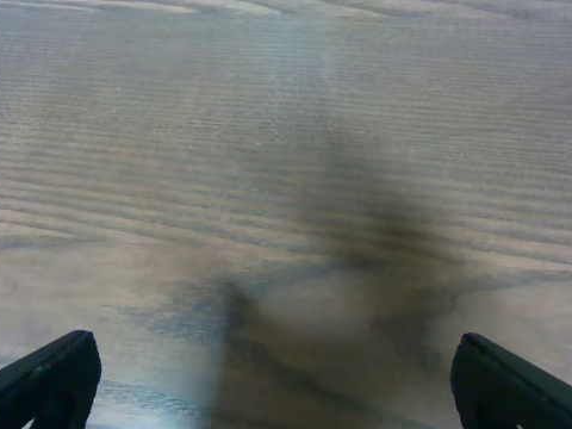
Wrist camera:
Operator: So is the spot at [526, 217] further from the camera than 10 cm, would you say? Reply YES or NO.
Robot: YES
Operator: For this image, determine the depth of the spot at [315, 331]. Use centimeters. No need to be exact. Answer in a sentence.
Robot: The spot at [315, 331] appears at a camera distance of 18 cm.
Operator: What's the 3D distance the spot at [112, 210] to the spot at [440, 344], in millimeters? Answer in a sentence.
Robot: The 3D distance between the spot at [112, 210] and the spot at [440, 344] comes to 179 mm.
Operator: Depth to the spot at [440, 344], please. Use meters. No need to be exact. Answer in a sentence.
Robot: Along the camera's viewing axis, the spot at [440, 344] is 0.18 m out.
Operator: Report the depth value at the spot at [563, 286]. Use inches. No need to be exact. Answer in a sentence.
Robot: The estimated depth of the spot at [563, 286] from the camera is 7 in.
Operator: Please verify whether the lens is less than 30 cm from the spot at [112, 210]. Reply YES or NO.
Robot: YES
